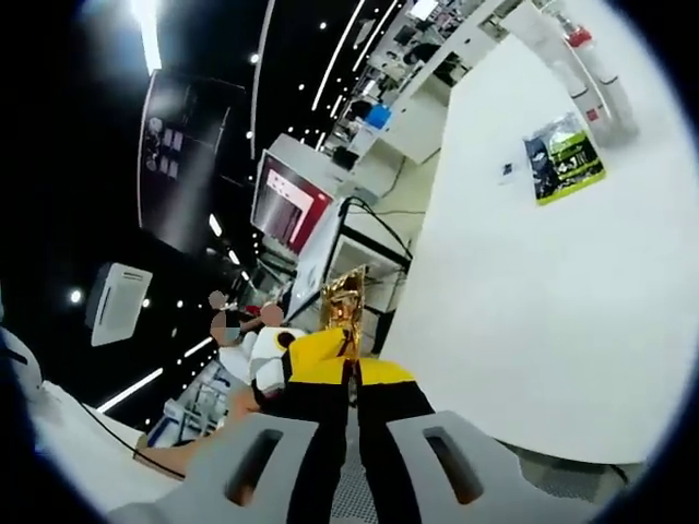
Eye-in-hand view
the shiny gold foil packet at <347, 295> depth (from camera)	0.14 metres
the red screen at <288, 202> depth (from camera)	0.62 metres
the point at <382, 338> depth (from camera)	1.70 metres
